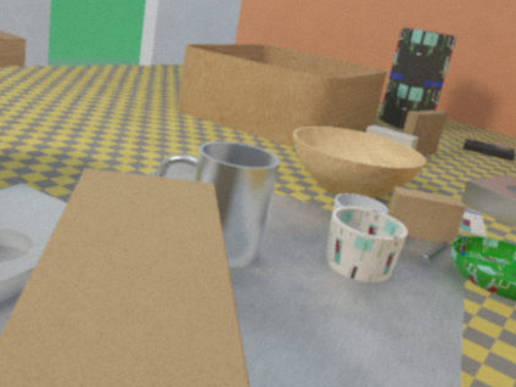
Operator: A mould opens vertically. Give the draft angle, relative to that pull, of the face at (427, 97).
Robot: 0°.
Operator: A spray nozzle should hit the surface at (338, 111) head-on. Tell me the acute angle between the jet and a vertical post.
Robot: 90°.
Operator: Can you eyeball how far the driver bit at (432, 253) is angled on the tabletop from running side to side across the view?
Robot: 52°.
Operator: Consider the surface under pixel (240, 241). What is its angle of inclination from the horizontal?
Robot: 90°.
